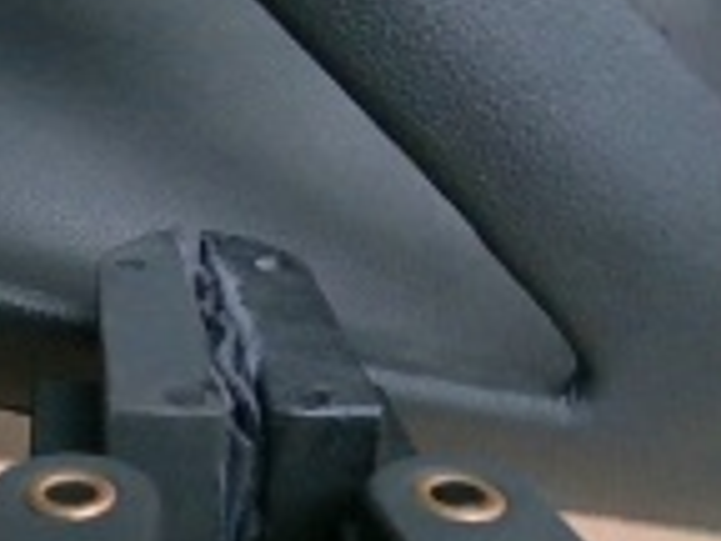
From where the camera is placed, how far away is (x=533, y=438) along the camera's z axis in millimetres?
120

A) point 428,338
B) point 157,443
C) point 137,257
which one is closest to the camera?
point 157,443

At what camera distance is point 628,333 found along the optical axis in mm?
131

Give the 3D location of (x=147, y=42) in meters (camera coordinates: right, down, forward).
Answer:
(-0.026, -0.028, 0.130)

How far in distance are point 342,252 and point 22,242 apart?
1.50 inches

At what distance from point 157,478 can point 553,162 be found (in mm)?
59

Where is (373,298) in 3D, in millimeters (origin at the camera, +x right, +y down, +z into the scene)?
(1, 3, 124)

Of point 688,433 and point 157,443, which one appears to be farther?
point 688,433

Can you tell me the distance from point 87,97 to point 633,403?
0.068 m

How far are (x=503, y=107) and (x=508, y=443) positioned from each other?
0.114ft

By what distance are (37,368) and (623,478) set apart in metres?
0.066

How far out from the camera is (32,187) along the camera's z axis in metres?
0.112

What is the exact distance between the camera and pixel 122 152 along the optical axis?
0.121 metres

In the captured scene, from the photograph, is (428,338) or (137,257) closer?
(137,257)

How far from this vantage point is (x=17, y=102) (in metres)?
0.117

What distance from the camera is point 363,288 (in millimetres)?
125

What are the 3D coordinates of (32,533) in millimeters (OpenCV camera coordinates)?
(-21, 17, 66)

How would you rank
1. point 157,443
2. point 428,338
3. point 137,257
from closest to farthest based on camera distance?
point 157,443 < point 137,257 < point 428,338

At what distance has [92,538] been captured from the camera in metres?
0.066

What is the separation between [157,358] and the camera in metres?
0.084

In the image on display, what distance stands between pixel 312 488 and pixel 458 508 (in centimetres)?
1.1

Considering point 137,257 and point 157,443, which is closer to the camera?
point 157,443

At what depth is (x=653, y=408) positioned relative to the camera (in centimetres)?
13.0
